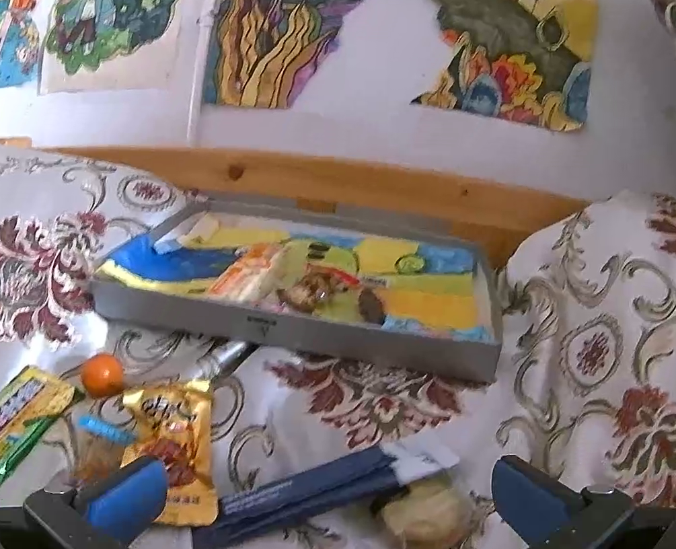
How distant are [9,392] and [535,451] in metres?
0.384

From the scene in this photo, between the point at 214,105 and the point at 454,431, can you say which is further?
the point at 214,105

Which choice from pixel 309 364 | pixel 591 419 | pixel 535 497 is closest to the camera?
pixel 535 497

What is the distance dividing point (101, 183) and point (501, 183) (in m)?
0.468

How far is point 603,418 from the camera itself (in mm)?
286

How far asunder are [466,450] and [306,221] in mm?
380

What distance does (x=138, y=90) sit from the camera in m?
0.685

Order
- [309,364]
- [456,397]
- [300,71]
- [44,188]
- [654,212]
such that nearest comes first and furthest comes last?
[456,397] → [309,364] → [654,212] → [44,188] → [300,71]

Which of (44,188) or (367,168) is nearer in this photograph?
(44,188)

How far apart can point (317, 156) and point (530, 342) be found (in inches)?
14.06

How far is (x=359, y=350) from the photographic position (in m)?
0.376

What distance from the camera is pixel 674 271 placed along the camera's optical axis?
34.7 centimetres

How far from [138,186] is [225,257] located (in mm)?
137

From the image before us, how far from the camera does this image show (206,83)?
669mm

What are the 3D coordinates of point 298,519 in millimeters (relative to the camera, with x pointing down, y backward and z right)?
(141, -266, -23)

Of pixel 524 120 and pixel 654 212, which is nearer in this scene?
pixel 654 212

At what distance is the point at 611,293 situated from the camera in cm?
37.6

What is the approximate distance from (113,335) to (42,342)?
68 mm

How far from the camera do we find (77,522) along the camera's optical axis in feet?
0.221

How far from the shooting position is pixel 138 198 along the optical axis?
0.536 metres

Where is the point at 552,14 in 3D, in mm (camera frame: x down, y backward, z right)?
(-365, -580, 290)

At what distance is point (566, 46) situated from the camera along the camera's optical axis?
59.0cm

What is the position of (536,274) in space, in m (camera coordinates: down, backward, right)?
(-0.004, -0.438, 0.182)
